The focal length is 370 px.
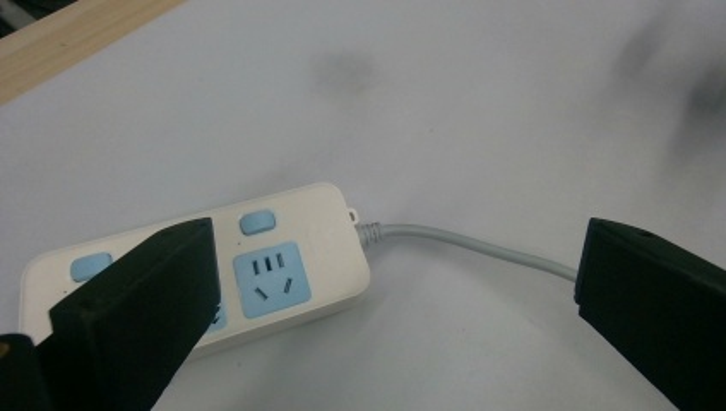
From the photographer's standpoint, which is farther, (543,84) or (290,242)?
(543,84)

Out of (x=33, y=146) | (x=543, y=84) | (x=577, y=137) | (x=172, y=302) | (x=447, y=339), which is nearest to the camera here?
(x=172, y=302)

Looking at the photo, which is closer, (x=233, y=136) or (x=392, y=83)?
(x=233, y=136)

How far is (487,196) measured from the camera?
0.26 m

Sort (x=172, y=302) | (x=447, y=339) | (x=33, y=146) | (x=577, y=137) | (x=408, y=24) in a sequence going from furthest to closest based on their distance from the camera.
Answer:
1. (x=408, y=24)
2. (x=577, y=137)
3. (x=33, y=146)
4. (x=447, y=339)
5. (x=172, y=302)

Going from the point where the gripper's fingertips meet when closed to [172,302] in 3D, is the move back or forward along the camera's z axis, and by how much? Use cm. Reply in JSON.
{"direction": "back", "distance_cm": 4.3}

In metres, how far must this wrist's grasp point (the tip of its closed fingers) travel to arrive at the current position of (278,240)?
0.11

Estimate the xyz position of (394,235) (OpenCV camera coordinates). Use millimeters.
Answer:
(20, 19, 236)

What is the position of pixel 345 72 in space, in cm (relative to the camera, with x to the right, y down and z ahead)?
(-1.5, -10.8, 30.1)

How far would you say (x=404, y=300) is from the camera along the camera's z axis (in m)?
0.22

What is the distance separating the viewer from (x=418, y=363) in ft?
0.68

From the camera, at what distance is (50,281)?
7.16 inches

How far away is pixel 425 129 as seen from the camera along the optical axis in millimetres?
282

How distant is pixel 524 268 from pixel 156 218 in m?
0.24

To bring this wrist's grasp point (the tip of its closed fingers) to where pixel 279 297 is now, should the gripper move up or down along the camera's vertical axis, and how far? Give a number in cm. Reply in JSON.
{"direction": "down", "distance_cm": 3.9}

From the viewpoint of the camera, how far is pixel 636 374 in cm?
21.2

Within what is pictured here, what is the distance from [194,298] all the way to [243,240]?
12.6 centimetres

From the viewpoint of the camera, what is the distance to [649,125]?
300mm

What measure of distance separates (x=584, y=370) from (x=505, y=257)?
7.6 centimetres

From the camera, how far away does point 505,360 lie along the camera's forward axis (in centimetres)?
21.0

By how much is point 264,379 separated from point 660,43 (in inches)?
17.27

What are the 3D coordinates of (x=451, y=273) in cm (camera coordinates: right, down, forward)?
(5.5, 4.2, 23.2)

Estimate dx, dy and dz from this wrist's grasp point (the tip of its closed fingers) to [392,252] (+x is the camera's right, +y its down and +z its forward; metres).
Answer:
(0.009, 0.022, 0.122)

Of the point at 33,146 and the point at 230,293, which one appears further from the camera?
the point at 33,146

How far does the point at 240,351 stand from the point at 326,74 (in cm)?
21.2

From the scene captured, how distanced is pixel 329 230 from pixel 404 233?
0.05m

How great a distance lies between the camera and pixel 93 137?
0.26m
